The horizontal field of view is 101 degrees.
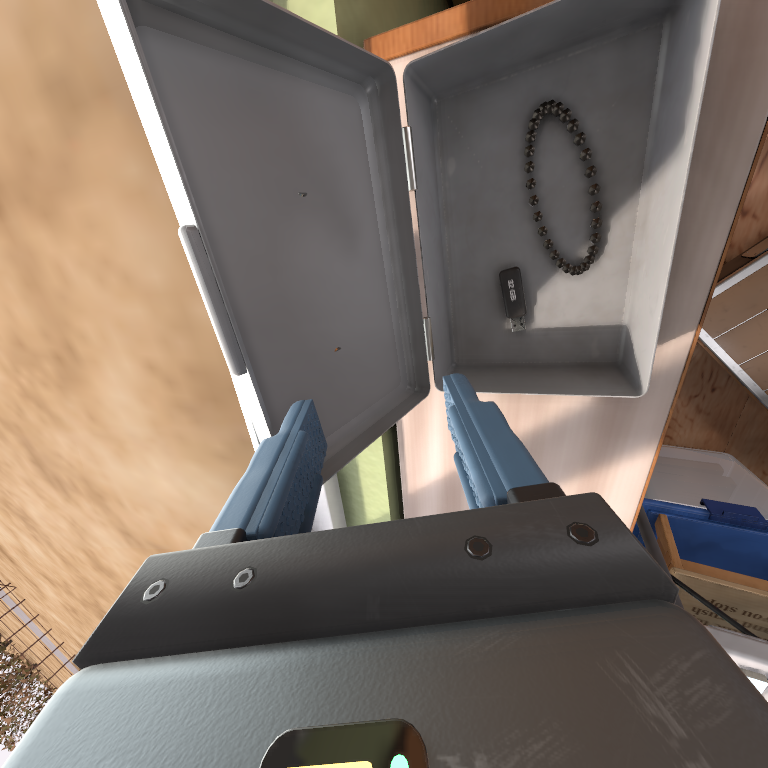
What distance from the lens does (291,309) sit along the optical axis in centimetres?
20.6

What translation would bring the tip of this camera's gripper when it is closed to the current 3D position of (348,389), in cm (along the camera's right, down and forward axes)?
(-2.8, -0.9, 10.4)

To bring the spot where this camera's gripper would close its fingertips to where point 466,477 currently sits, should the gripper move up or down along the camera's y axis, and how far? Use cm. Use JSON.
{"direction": "down", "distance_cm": 2.0}

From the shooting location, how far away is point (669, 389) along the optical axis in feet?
0.929

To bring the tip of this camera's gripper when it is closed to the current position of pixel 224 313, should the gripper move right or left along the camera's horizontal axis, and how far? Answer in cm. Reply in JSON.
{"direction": "left", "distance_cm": 7.4}

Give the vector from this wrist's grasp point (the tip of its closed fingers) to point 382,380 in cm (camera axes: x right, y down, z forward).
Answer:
(0.0, -1.7, 13.7)

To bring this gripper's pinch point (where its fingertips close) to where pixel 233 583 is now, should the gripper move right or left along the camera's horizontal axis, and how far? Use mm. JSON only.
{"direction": "left", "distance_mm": 27}

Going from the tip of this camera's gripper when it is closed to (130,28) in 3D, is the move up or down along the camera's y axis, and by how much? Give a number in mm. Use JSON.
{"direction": "up", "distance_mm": 138}

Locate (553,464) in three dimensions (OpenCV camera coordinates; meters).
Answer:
(0.190, 0.090, 0.356)

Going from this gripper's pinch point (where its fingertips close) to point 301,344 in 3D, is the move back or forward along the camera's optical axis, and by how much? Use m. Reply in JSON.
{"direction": "forward", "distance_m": 0.062}

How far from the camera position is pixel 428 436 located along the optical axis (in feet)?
1.331

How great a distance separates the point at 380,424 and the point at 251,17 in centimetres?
24.8

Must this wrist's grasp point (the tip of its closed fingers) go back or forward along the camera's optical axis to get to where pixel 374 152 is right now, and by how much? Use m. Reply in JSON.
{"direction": "forward", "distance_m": 0.090}

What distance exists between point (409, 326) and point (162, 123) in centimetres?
20.9

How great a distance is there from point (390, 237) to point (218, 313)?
17.0cm

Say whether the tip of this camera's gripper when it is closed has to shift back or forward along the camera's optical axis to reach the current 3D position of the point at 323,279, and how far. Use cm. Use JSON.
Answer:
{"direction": "forward", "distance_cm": 7.0}

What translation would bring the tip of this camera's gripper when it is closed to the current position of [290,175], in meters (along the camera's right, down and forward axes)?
(-0.056, -0.141, 0.040)

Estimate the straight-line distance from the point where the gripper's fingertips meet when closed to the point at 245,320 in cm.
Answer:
9.8

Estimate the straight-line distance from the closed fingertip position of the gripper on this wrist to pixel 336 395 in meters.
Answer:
0.101

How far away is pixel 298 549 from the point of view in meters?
0.062
